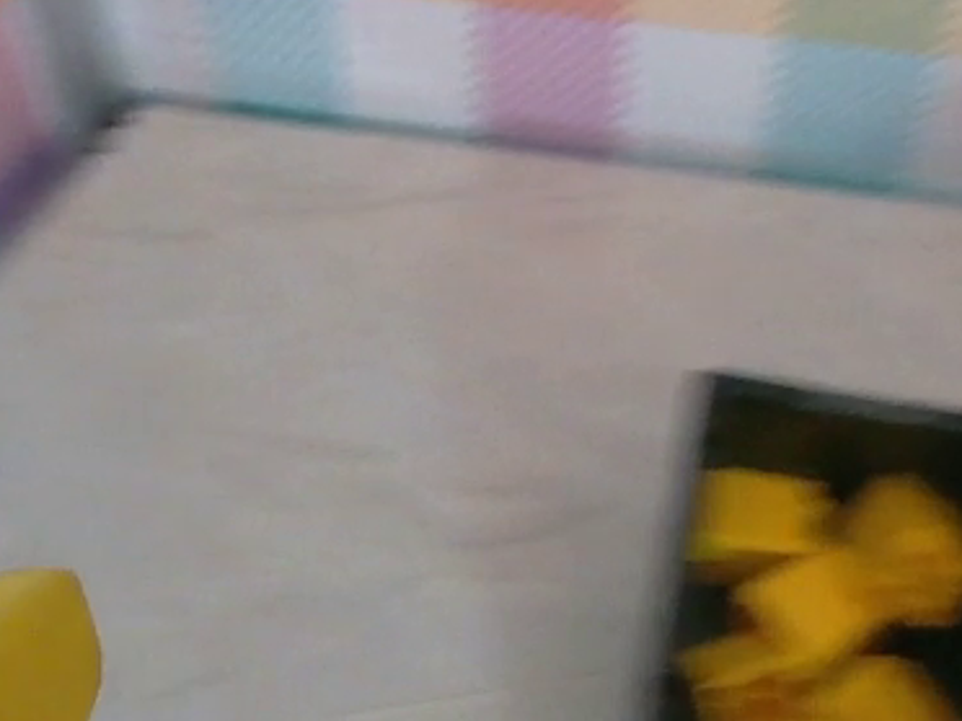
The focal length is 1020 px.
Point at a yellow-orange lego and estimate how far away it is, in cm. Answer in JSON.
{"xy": [758, 520], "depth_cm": 37.7}
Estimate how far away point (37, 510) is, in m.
0.41
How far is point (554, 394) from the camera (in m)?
0.46
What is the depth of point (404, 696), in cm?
35.8
